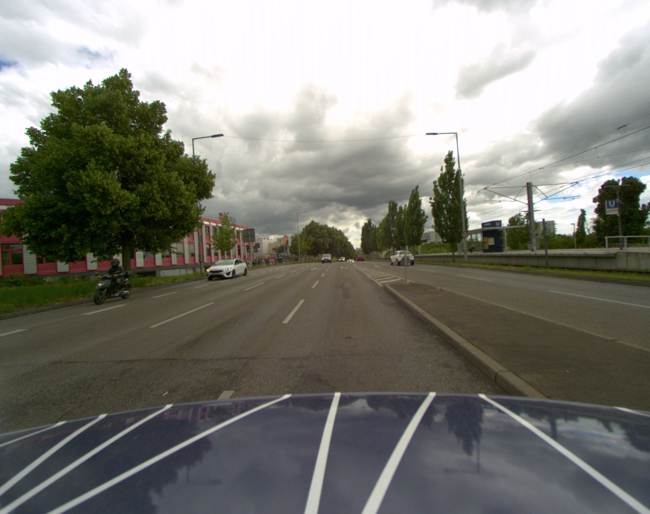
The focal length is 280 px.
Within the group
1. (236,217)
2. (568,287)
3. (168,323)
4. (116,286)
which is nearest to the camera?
(168,323)

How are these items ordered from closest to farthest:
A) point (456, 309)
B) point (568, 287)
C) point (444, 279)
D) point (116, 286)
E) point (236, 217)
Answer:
1. point (456, 309)
2. point (568, 287)
3. point (116, 286)
4. point (444, 279)
5. point (236, 217)

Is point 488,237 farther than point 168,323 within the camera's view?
Yes

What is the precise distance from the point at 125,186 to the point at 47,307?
687cm

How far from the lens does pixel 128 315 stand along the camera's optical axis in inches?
346

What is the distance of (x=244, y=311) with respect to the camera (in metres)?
8.49

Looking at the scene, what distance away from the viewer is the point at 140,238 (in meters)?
17.2

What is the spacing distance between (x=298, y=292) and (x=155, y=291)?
8689mm

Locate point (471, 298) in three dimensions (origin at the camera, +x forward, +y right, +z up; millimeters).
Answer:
(8857, 4767, -1347)

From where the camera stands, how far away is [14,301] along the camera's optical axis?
10719 mm

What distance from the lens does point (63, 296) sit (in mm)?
11580

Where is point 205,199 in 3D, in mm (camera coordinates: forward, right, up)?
(19030, -7833, 3791)

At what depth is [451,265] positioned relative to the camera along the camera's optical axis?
74.8ft

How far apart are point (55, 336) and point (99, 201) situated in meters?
7.97

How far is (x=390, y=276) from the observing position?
17335mm

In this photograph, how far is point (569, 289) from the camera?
9671 mm

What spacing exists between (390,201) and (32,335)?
46.5 meters

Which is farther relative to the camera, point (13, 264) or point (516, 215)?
point (516, 215)

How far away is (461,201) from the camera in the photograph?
24.9 meters

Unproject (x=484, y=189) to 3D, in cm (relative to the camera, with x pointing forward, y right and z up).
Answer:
(2527, 1497, 625)

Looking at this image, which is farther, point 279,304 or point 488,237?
point 488,237

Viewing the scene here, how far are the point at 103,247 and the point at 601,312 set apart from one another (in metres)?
20.4

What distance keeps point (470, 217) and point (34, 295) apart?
28.2m
